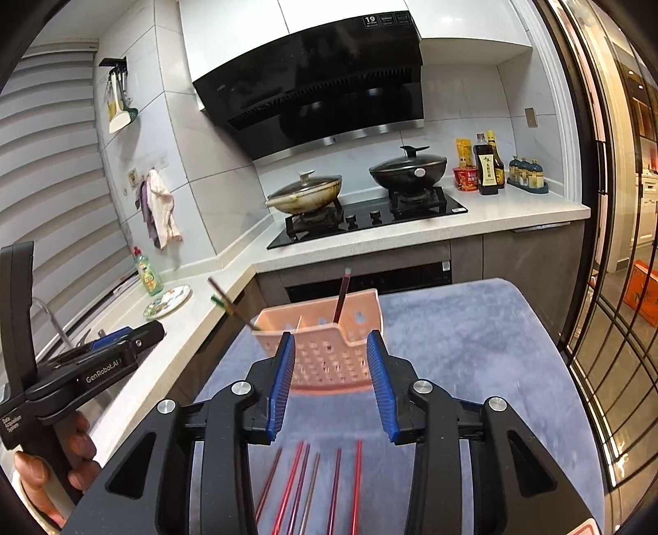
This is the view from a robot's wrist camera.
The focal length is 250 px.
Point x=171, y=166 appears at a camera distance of 75 centimeters.
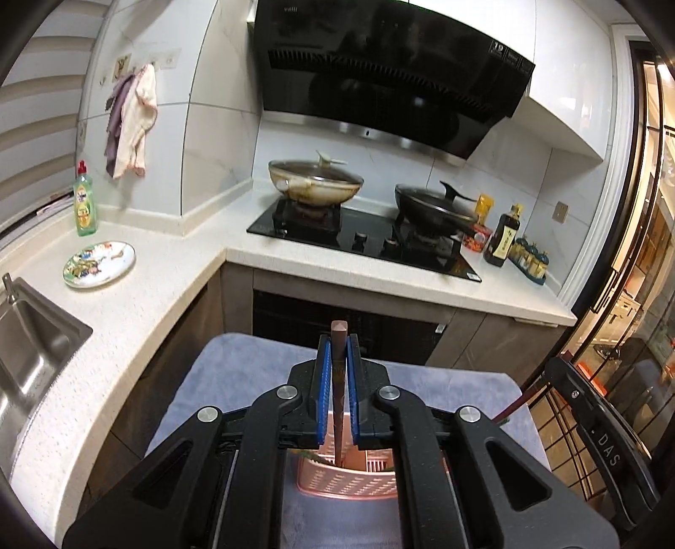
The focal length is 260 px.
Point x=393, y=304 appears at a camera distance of 71 centimeters.
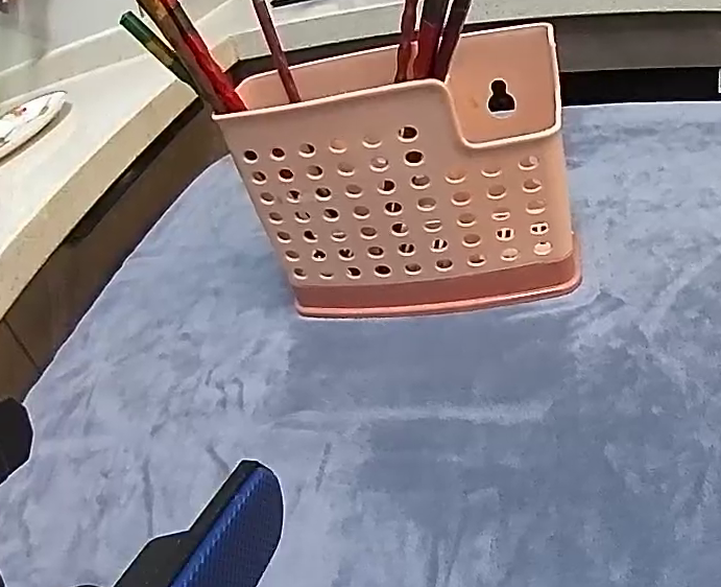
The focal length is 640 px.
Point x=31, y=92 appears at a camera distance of 98 centimeters.
